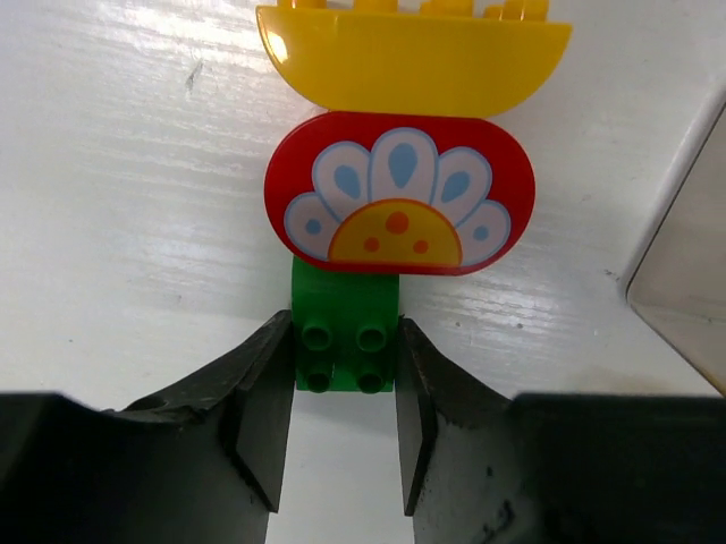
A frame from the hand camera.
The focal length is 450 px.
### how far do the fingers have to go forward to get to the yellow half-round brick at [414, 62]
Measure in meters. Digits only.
0.009

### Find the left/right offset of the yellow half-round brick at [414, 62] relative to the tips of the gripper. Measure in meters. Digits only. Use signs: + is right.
+0.017

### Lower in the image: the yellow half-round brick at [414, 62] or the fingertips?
the fingertips

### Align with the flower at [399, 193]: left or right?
right

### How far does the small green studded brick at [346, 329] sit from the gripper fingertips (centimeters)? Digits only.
1.5

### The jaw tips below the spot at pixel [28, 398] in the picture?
no

